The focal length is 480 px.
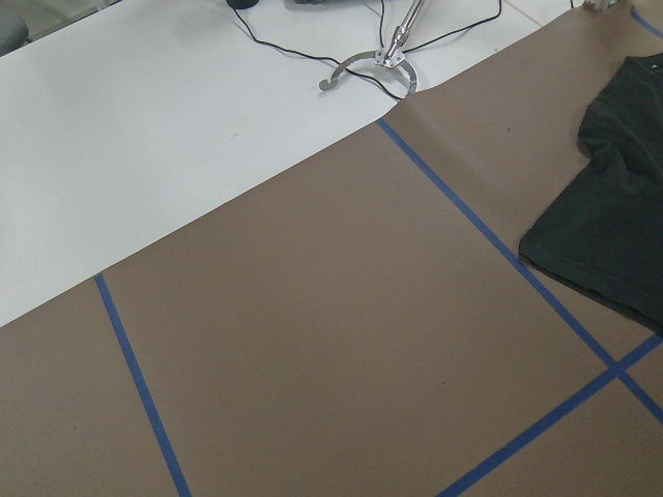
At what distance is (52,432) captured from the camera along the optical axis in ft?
1.588

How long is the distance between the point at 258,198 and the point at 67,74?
589 millimetres

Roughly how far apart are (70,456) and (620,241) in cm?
60.5

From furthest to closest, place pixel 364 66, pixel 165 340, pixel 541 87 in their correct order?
pixel 364 66, pixel 541 87, pixel 165 340

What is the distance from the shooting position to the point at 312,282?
1.754ft

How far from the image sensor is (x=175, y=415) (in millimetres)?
480

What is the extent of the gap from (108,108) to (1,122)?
0.202 metres

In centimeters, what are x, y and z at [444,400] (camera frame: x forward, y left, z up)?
(46.0, -10.8, -14.2)

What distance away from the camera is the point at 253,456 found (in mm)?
454

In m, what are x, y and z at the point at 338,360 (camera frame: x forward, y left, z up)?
(0.489, -0.006, -0.111)

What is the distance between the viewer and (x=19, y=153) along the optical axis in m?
0.829

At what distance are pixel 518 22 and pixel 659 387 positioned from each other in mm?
675

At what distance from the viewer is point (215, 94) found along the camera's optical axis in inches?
33.26

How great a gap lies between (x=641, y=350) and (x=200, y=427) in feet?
1.424

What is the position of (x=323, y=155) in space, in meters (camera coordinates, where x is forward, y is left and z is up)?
(0.617, 0.011, 0.122)

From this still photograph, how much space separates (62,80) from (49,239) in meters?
0.360

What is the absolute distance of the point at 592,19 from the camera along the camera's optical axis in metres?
0.687

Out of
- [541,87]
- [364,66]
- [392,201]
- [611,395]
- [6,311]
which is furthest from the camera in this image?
[364,66]

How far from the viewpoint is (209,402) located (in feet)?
1.583

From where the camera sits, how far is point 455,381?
0.467 m

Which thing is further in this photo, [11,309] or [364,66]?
[364,66]

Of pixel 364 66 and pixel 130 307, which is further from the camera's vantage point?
pixel 364 66

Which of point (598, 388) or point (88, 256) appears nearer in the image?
point (598, 388)
